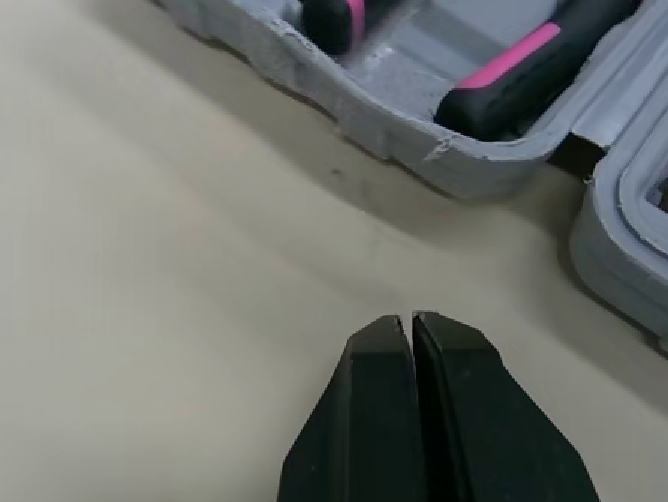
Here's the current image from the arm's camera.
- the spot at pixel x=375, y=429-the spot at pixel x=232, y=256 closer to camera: The spot at pixel x=375, y=429.
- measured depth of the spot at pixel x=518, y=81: 114 millimeters.
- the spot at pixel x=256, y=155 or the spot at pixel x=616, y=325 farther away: The spot at pixel x=256, y=155.
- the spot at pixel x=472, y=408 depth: 67 millimeters.
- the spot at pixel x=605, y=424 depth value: 100 millimeters.
